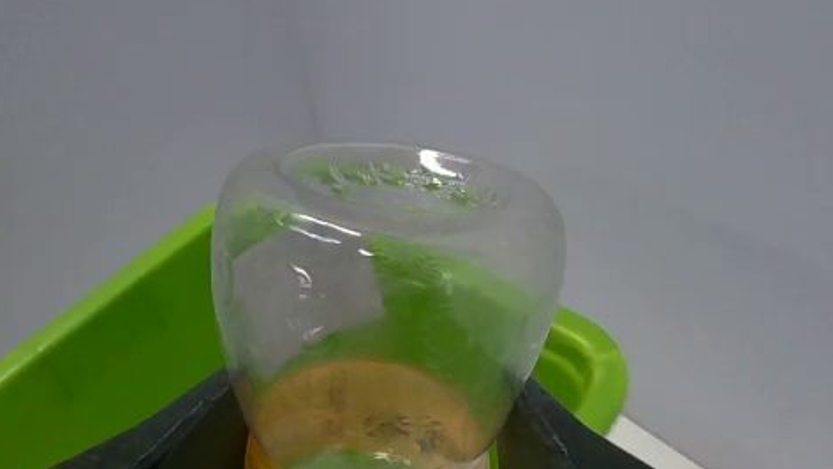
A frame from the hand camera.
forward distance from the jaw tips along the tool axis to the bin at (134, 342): 173 mm.
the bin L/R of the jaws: Left.
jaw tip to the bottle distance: 30 mm.
